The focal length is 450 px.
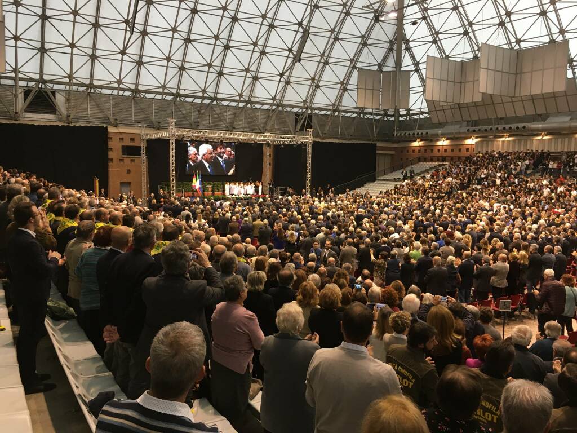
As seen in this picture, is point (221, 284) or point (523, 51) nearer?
point (221, 284)

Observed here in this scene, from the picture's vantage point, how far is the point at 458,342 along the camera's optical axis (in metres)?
3.71

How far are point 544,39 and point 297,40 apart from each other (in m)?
14.8

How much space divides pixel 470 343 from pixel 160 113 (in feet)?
87.2

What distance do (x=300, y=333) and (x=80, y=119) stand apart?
83.9 feet

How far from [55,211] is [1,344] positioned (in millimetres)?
2507

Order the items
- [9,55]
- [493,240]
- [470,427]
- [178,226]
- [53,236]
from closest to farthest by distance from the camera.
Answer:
[470,427]
[53,236]
[178,226]
[493,240]
[9,55]

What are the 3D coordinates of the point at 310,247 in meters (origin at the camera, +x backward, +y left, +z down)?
(-10.58, -0.51, 0.74)

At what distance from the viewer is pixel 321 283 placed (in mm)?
6102

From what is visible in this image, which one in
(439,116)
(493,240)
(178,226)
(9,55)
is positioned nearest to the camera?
(178,226)

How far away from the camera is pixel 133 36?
24.3 meters

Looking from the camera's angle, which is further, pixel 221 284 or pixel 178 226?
pixel 178 226

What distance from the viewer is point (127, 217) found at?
5.35 m

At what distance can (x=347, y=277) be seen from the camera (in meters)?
6.28

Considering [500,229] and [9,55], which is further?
[9,55]

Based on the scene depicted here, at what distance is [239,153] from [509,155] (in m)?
18.0

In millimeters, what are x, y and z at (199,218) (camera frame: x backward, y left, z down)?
(-12742, 2536, 56)

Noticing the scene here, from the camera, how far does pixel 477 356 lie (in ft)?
12.7

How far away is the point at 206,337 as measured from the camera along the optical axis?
11.4 ft

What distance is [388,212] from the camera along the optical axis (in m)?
17.0

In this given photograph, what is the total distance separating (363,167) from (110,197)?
20206mm

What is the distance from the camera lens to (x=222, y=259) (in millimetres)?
4449

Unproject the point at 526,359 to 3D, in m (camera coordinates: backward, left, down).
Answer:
(-3.71, -1.96, 1.18)
